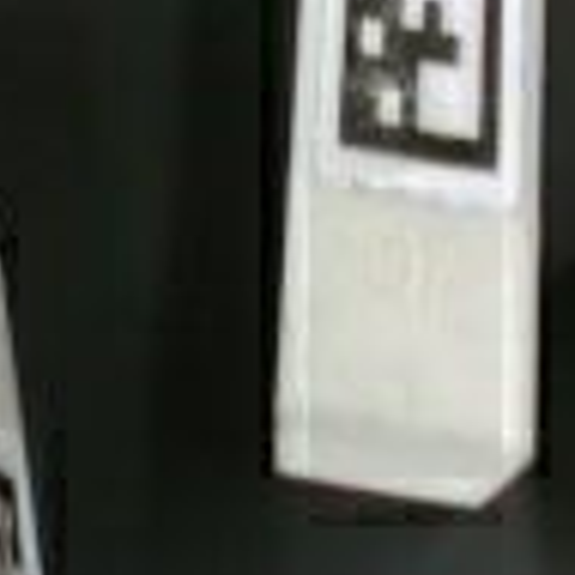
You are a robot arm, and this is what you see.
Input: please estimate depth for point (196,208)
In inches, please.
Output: Approximately 5.8 in.
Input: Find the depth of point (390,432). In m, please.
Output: Approximately 0.112 m.
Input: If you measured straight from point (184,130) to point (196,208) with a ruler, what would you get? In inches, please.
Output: Approximately 0.3 in.
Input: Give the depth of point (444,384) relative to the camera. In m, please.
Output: Approximately 0.112 m.
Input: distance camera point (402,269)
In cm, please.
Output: Approximately 11.5 cm.
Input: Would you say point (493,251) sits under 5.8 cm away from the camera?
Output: No.
